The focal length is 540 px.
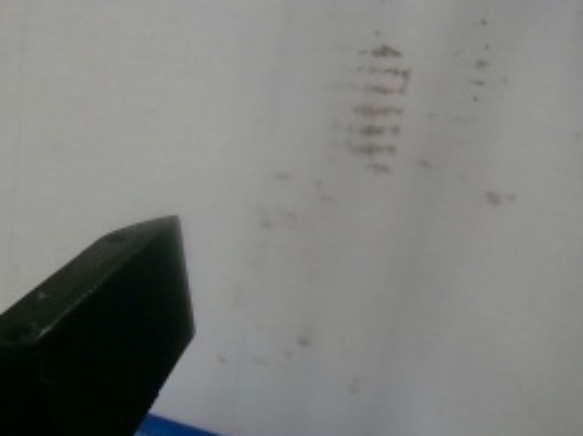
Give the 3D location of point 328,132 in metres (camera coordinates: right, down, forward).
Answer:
(0.023, -0.050, 0.318)

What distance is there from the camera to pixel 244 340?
34.8 cm

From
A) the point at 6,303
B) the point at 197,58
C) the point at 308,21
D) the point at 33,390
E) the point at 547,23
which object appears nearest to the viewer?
the point at 33,390

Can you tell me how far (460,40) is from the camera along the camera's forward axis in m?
0.288

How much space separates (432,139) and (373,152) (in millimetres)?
35

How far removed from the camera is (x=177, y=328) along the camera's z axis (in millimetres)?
97

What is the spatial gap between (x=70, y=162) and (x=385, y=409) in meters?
0.260

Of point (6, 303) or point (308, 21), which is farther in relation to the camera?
point (6, 303)

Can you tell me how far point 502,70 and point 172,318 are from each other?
250 millimetres

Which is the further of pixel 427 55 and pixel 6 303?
pixel 6 303

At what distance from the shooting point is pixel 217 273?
13.80 inches

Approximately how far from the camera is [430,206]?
0.301 metres

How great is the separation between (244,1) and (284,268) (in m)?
0.163

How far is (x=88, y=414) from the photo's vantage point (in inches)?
2.99

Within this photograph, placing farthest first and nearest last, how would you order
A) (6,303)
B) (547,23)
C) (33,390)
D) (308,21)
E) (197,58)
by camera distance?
(6,303)
(197,58)
(308,21)
(547,23)
(33,390)

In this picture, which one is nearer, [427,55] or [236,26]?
[427,55]

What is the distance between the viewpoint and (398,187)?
1.005 ft

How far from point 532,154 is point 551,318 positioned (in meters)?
0.093

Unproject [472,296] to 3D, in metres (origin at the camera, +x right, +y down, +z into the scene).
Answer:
(0.104, 0.045, 0.297)

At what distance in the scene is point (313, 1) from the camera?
31.4 cm

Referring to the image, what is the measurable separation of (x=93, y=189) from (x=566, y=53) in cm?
30.4

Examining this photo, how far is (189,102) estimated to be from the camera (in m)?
0.346

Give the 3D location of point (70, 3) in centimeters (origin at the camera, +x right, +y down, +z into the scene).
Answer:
(-13.9, -13.8, 36.9)
